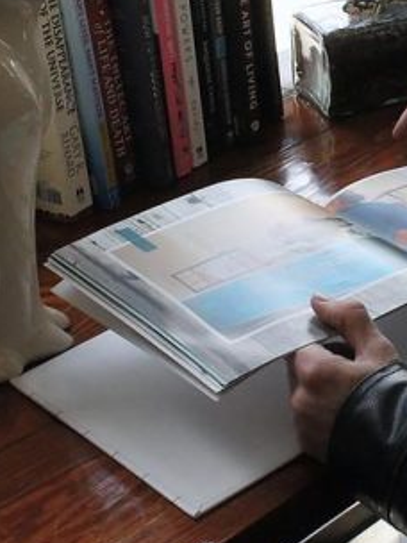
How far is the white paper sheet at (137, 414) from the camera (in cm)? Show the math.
Endpoints: (13, 383), (298, 452)
True size ~ 21.3 cm
Apparent size = sqrt((298 - 13)**2 + (452 - 383)**2) = 293 px
Focal length ~ 1230 px
Distance from the camera = focal length * true size / apparent size = 1230 * 21.3 / 293 = 89.4 cm
